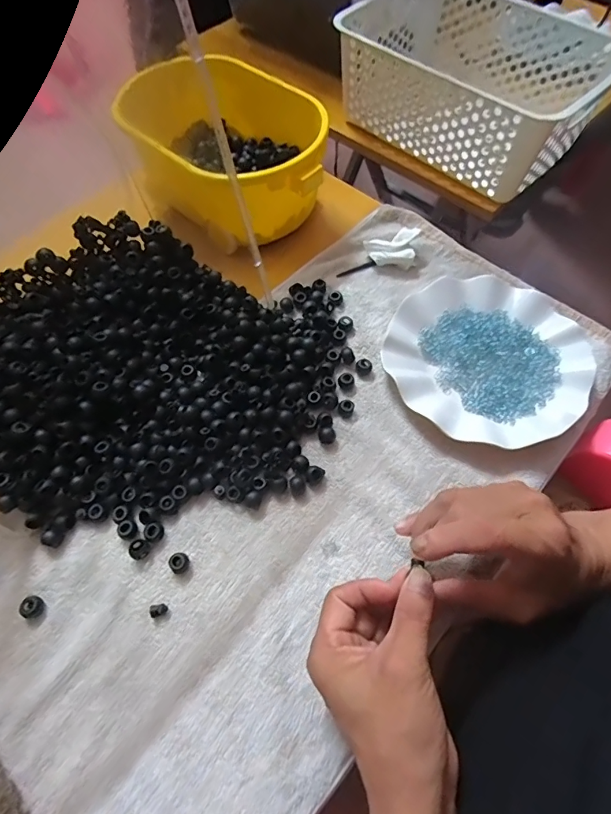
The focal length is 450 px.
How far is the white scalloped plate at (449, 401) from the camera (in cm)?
42.9
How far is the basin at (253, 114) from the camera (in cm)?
50.2
